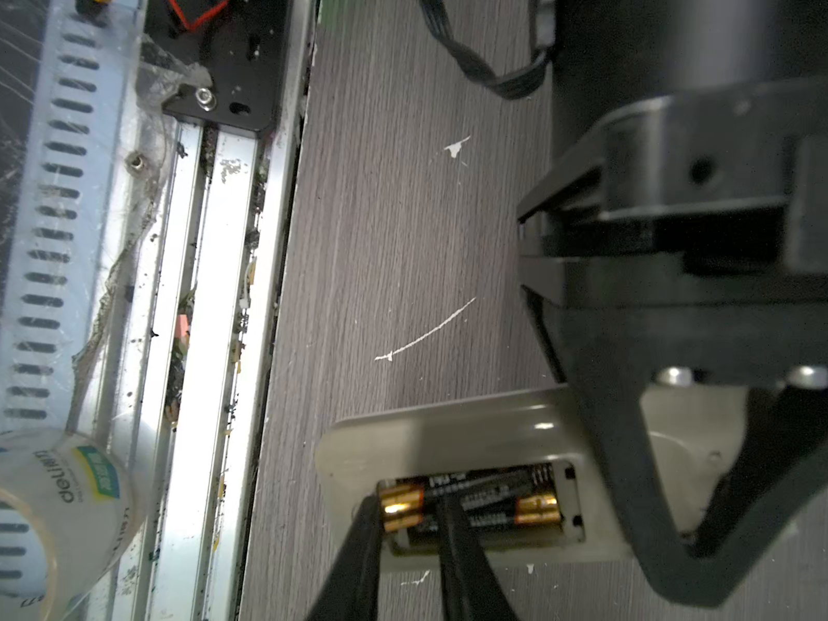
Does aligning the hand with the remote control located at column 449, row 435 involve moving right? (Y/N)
Y
